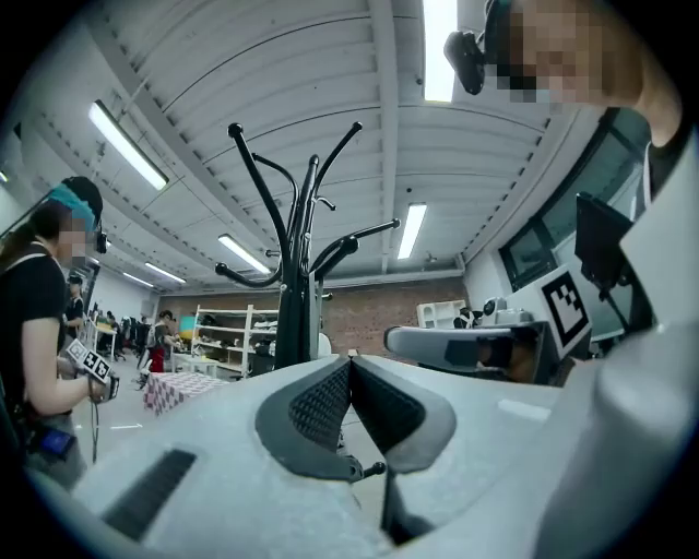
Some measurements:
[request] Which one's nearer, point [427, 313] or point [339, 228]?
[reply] point [339, 228]
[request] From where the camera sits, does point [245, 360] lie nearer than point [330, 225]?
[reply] nope
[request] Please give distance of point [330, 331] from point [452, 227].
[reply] about 10.5 feet
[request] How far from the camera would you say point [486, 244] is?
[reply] about 8.5 feet
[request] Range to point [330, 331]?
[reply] about 11.7 feet
